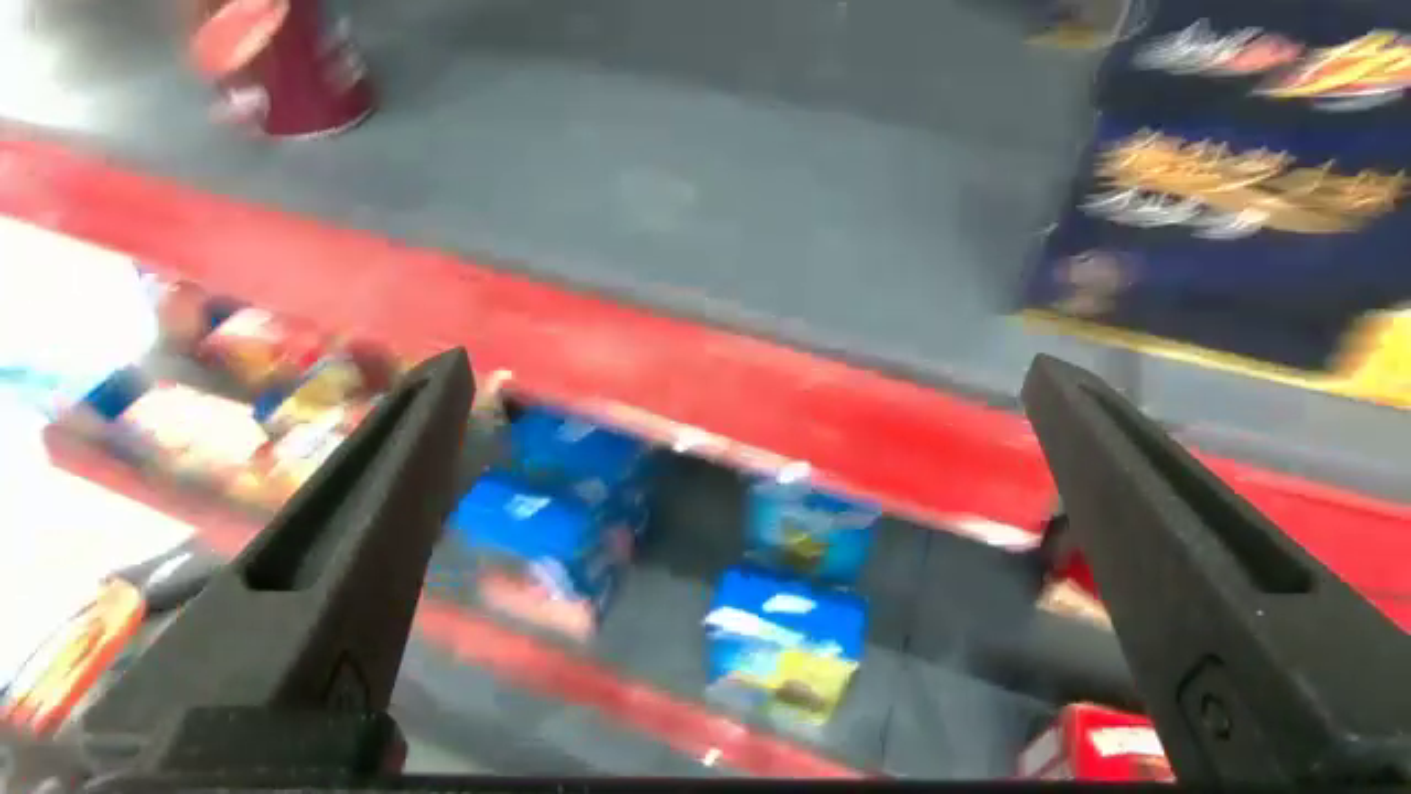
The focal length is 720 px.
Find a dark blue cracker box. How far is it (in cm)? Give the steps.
Position in the image: (785, 627)
Edges: (707, 627), (859, 665)
Size in pixels = sqrt((859 - 707)^2 + (665 - 627)^2) = 157 px
Physical size ≈ 10.2 cm
Depth = focal length * physical size / size in pixels = 720 * 10.2 / 157 = 46.8 cm
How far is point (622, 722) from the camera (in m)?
0.598
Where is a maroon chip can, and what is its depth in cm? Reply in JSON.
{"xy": [276, 56], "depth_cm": 28.2}
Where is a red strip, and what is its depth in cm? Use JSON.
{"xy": [525, 662], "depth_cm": 60.2}
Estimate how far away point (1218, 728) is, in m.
0.076
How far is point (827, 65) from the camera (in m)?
0.346
